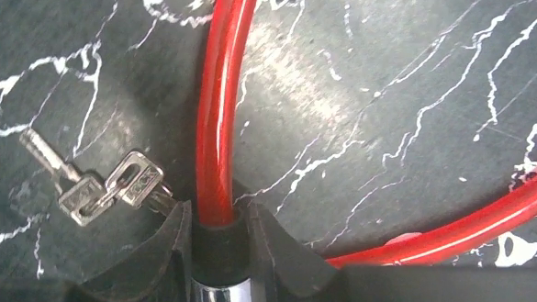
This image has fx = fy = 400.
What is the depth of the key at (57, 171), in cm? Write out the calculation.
Physical span ≈ 4.0 cm
Edges: (21, 134), (100, 214)
Span in pixels = √((100 - 21)² + (214 - 134)²) = 112 px
Depth = focal length · physical span / span in pixels = 400 · 4.0 / 112 = 14.3 cm
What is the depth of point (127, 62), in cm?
13.8
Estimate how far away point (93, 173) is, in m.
0.147
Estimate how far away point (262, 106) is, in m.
0.147
